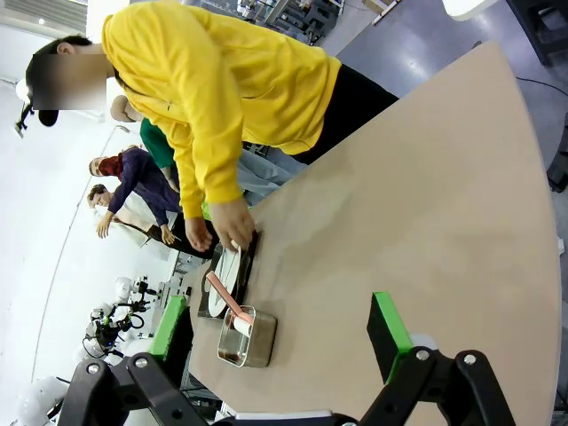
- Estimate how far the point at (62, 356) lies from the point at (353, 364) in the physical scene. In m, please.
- Straight line: 5.123 meters.
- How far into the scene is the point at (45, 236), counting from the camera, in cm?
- It's about 383.0 centimeters away.
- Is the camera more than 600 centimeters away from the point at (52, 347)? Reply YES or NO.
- NO
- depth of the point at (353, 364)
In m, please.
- Estimated at 0.394 meters.
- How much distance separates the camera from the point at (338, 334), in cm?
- I'd estimate 44.6 centimeters.
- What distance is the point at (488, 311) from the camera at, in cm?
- Roughly 25.7 centimeters from the viewpoint.
